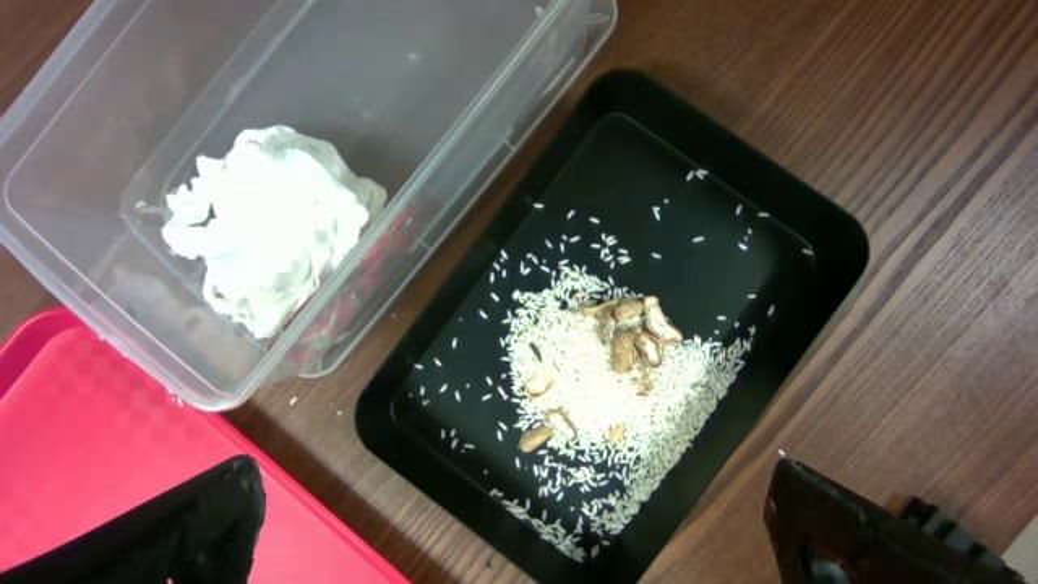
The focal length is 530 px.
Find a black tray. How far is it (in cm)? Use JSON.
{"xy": [636, 138], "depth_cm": 33.7}
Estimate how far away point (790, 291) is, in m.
0.326
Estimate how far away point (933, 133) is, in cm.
32.9
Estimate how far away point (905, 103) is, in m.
0.331
